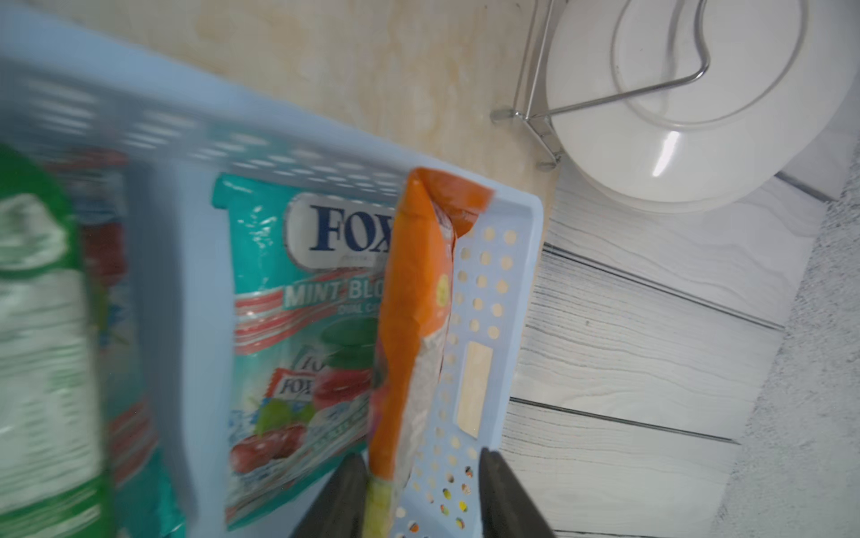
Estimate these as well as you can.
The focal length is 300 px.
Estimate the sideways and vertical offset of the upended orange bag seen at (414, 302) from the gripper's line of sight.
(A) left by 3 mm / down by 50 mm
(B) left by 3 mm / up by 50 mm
B
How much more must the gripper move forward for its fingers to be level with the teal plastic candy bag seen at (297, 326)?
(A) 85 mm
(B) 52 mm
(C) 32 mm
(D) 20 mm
B
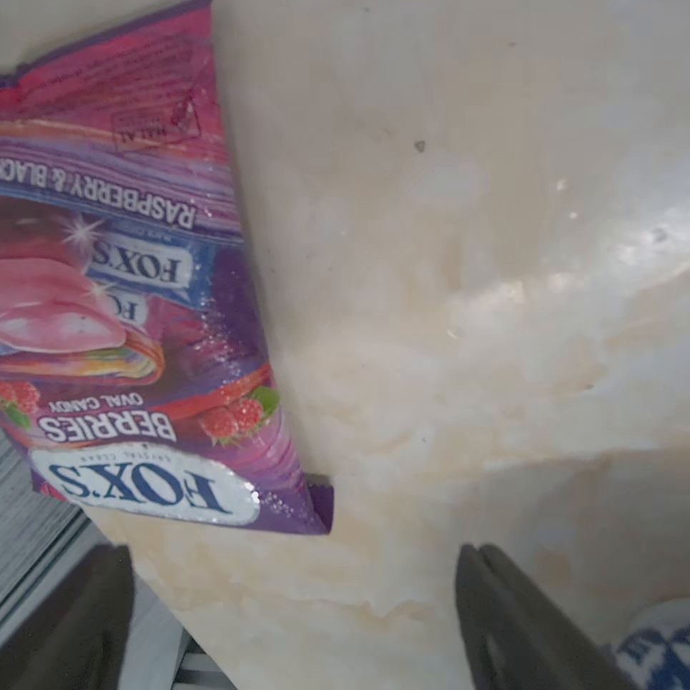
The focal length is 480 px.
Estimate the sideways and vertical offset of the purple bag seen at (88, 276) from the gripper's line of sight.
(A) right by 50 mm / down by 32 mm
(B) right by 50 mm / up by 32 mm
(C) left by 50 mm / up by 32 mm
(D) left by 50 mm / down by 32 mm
C
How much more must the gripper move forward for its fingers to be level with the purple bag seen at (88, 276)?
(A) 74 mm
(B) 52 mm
B
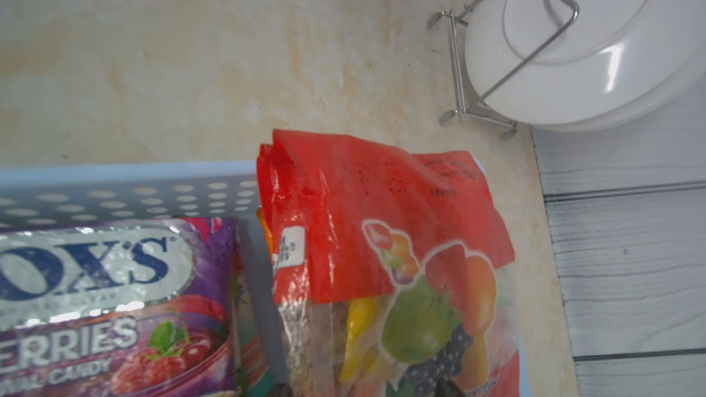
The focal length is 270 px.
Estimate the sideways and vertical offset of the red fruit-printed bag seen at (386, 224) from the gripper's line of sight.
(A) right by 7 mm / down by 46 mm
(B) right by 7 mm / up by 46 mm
B
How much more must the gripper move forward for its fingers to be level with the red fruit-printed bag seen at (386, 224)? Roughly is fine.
27 mm
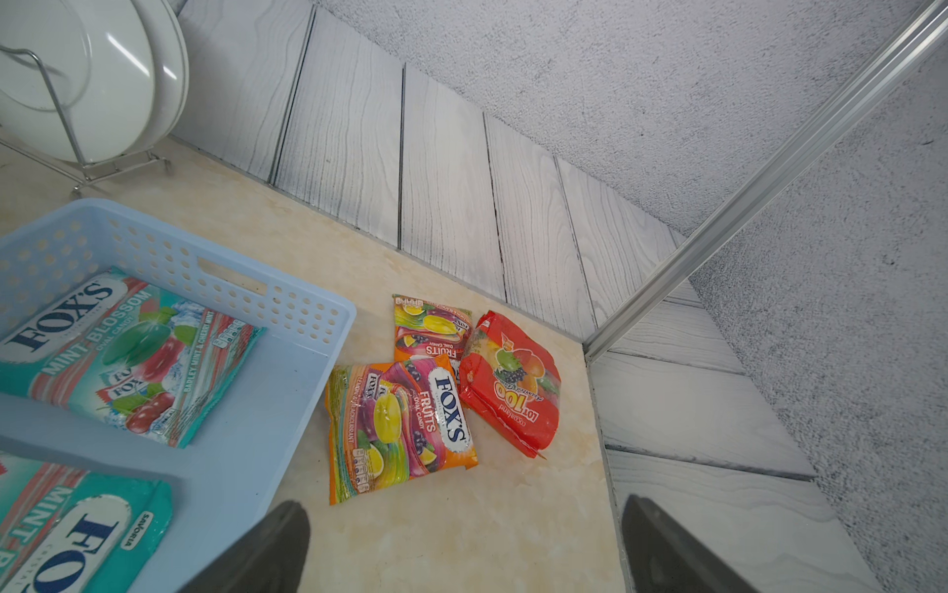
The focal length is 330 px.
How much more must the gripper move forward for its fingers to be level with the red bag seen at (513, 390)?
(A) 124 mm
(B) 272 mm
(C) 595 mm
B
